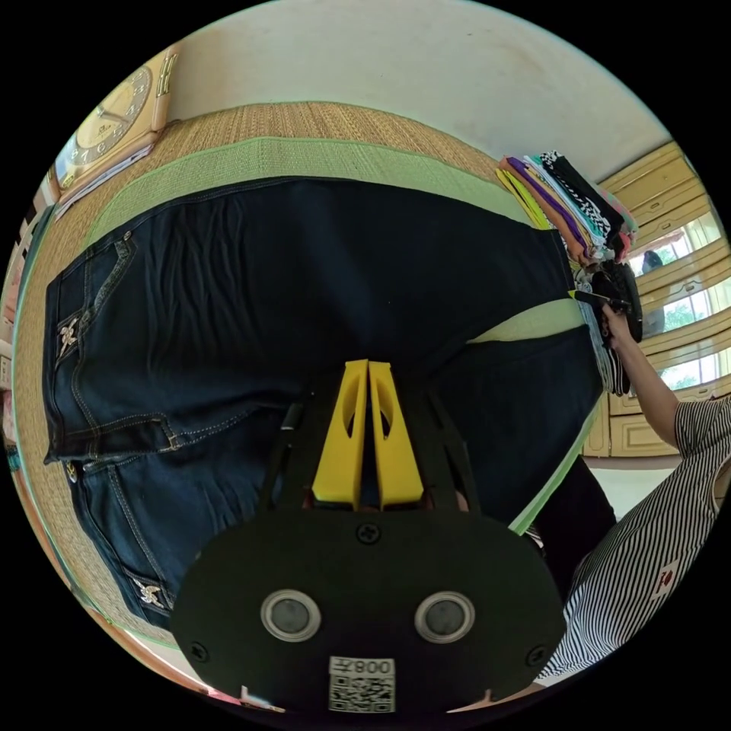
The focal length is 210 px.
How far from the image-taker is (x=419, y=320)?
0.683ft

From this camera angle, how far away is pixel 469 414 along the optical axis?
21.1cm

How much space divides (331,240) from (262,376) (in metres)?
0.147

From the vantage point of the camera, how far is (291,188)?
0.179 meters

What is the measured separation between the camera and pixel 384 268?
204 millimetres

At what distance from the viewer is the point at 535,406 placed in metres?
0.261

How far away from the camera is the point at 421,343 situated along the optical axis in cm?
20.5

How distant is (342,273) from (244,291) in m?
0.092

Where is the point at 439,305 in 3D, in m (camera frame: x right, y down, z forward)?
(0.079, -0.074, 0.220)

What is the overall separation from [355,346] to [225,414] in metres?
0.119

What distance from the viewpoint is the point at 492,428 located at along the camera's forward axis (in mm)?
221

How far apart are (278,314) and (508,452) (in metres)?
0.301

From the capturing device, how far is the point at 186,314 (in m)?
0.144

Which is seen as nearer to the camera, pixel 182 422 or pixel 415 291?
pixel 182 422

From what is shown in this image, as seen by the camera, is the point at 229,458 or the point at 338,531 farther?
the point at 229,458

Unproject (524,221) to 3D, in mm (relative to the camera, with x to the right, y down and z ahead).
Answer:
(487, -472, 455)

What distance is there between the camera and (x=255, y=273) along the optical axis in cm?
16.7

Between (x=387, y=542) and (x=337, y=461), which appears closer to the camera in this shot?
(x=387, y=542)

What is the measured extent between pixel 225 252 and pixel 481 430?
1.057 ft

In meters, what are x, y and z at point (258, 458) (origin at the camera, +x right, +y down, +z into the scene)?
(-0.079, 0.061, 0.135)

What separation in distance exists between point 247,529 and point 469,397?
222 mm

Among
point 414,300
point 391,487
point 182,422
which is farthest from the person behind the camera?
point 414,300

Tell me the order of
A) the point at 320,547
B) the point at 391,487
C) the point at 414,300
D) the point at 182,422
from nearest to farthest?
1. the point at 320,547
2. the point at 391,487
3. the point at 182,422
4. the point at 414,300
